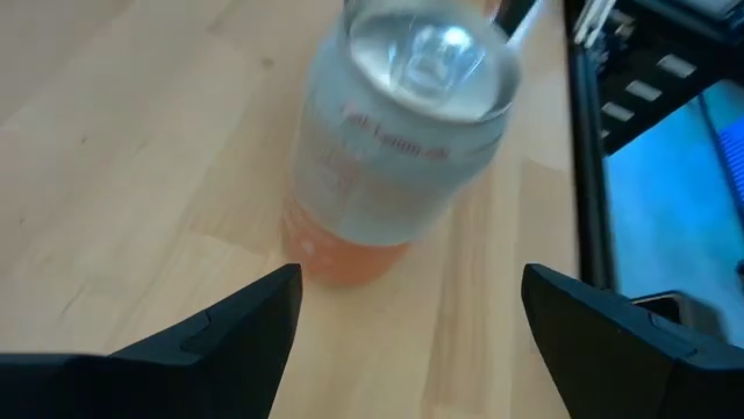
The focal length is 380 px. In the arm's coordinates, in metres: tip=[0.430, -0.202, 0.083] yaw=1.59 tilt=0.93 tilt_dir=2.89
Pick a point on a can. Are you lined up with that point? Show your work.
Can: at (391, 149)
Going straight down, the gripper lands at: (338, 340)
Gap right in the picture ≈ -0.015 m, ignoring height (the point only appears right of the landing spot because of the viewpoint)
Gap up in the picture ≈ 0.025 m
Picture right, in the arm's axes = (cos(yaw), sin(yaw)) = (cos(1.59), sin(1.59)) = (-0.019, 1.000)
Picture up, in the arm's axes = (-sin(yaw), cos(yaw)) = (-1.000, -0.019)
Move = gap right · picture right + gap up · picture up = -0.015 · (-0.019, 1.000) + 0.025 · (-1.000, -0.019) = (-0.025, -0.015) m
Goal = tip + move = (0.430, -0.202) + (-0.025, -0.015) = (0.405, -0.217) m
Length of the move = √((-0.025)² + (-0.015)²) = 0.029 m
Lined up (within 0.02 m)? 0.029 ≥ 0.02, so no
